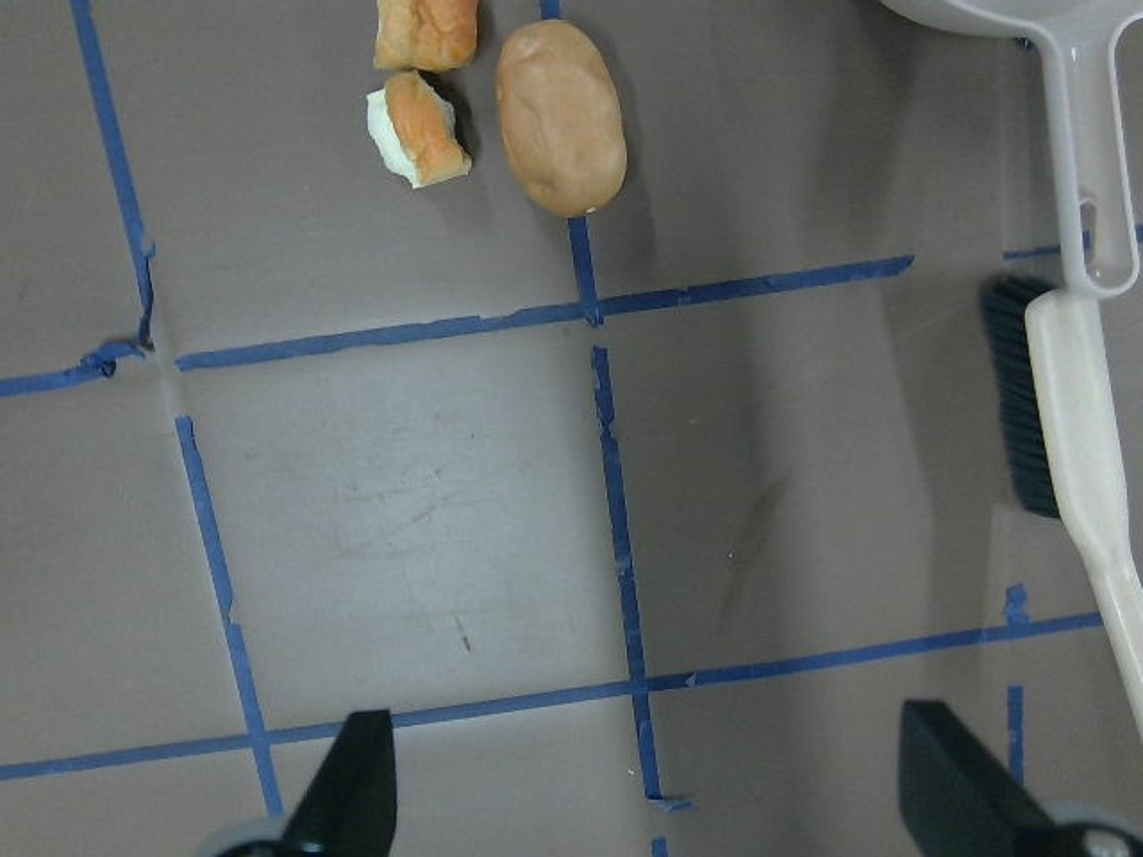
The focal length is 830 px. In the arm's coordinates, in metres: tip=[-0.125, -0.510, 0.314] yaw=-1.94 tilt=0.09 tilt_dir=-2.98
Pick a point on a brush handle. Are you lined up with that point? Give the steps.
Brush handle: pixel (1061, 320)
Where the gripper would land: (576, 426)
Offset right in the picture ≈ 0.246 m
Offset up in the picture ≈ 0.059 m
Picture right, in the arm's axes = (cos(yaw), sin(yaw)) = (cos(-1.94), sin(-1.94)) = (-0.361, -0.933)
Picture up, in the arm's axes = (-sin(yaw), cos(yaw)) = (0.933, -0.361)
Move = offset right × picture right + offset up × picture up = 0.246 × (-0.361, -0.933) + 0.059 × (0.933, -0.361) = (-0.034, -0.251) m
New position = tip + move = (-0.125, -0.510) + (-0.034, -0.251) = (-0.159, -0.761) m
Distance to move = √((-0.034)² + (-0.251)²) = 0.253 m
Lined up (within 0.02 m)? 0.253 ≥ 0.02, so no
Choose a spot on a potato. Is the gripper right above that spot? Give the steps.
Potato: pixel (561, 120)
Where the gripper would land: (576, 426)
Offset right in the picture ≈ -0.007 m
Offset up in the picture ≈ 0.158 m
Picture right, in the arm's axes = (cos(yaw), sin(yaw)) = (cos(-1.94), sin(-1.94)) = (-0.361, -0.933)
Picture up, in the arm's axes = (-sin(yaw), cos(yaw)) = (0.933, -0.361)
Move = offset right × picture right + offset up × picture up = -0.007 × (-0.361, -0.933) + 0.158 × (0.933, -0.361) = (0.150, -0.051) m
New position = tip + move = (-0.125, -0.510) + (0.150, -0.051) = (0.025, -0.561) m
Distance to move = √(0.150² + (-0.051)²) = 0.158 m
Lined up (within 0.02 m)? 0.158 ≥ 0.02, so no
